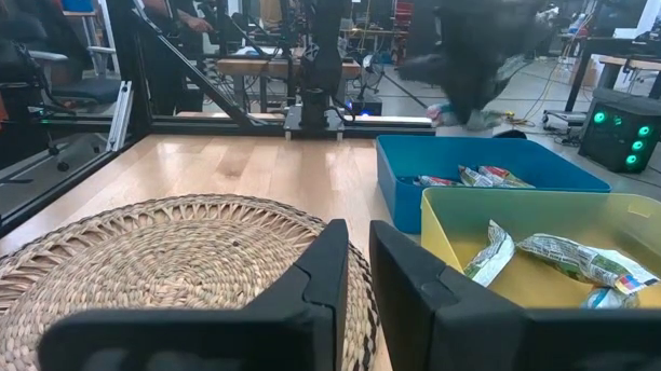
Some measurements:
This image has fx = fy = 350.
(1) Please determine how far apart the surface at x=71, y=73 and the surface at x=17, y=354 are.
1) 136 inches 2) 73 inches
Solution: 1)
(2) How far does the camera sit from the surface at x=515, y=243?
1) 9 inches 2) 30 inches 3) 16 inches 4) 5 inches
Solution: 3)
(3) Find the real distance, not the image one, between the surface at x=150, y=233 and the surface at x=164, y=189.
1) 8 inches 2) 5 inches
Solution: 2)
